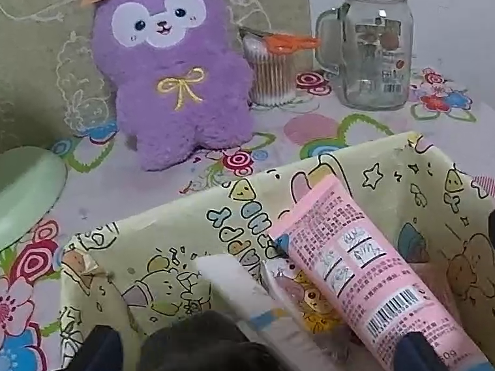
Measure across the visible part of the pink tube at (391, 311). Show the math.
True span ≈ 3.1 cm
Endpoints: (360, 339), (424, 284)
Apparent span = √((424 − 360)² + (339 − 284)²) = 84 px
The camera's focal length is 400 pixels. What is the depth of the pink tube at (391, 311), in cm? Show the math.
Distance from the camera = focal length × true span ÷ apparent span = 400 × 3.1 ÷ 84 = 14.8 cm
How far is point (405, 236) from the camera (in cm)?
23.6
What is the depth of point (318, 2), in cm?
44.8
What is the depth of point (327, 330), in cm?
17.5
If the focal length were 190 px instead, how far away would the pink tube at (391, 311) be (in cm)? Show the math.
Distance from the camera = focal length × true span ÷ apparent span = 190 × 3.1 ÷ 84 = 7.0 cm
